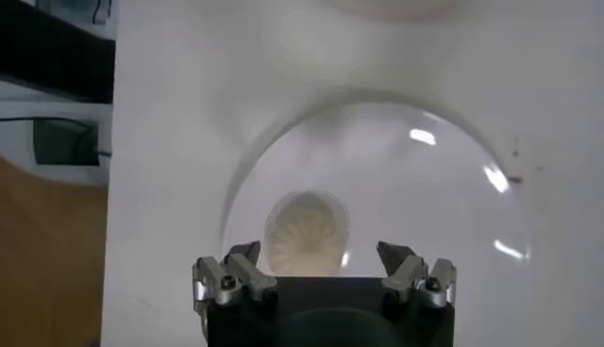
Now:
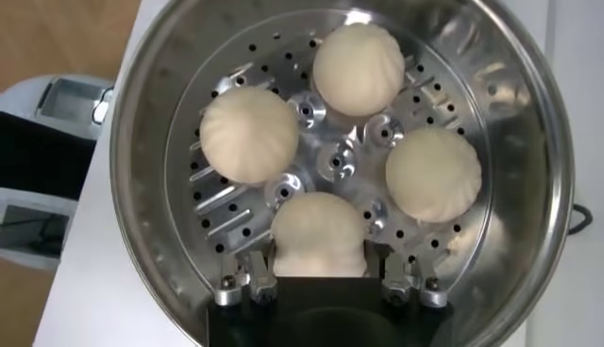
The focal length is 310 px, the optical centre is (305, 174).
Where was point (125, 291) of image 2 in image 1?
[195, 46]
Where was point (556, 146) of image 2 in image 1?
out of view
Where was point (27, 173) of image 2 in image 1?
[46, 62]
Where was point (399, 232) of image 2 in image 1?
out of view
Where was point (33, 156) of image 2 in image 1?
[47, 41]
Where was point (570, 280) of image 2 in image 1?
out of view
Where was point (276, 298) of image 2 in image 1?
on the gripper
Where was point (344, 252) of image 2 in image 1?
out of view
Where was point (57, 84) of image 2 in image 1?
out of view
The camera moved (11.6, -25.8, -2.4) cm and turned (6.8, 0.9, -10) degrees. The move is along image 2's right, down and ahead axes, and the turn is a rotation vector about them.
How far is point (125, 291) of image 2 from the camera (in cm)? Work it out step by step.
Same point in image 1: (195, 46)
Lens distortion: small
Corrected for the turn = (195, 46) rotated by (-6.8, -0.9, 10) degrees = (214, 70)
Parallax in y = 70 - 291 = -221 px
Pixels from centre = 70 - 174 = -104 px
Depth = (focal length * move down - pixels from centre * move ahead) / parallax = (310 * (-25.8) - (-104) * (-2.4)) / (-221) = (-7998 - 249.6) / (-221) = -8247.6 / (-221) = 37.3 cm
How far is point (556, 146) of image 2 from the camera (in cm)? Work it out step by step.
Same point in image 1: out of view, so can't triangulate
Depth: about 20.1 cm
